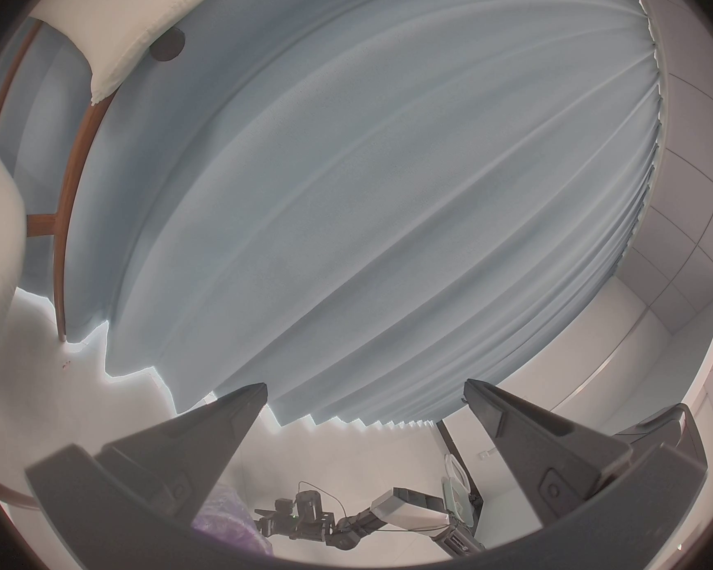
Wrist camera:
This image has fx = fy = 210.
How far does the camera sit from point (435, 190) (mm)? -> roughly 260 mm
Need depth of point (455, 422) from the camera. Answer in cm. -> roughly 190.0 cm
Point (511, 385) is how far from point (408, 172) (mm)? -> roughly 2418 mm
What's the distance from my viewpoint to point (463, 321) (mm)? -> roughly 525 mm
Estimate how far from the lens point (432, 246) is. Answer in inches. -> roughly 15.2 in
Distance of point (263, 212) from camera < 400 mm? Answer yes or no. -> yes
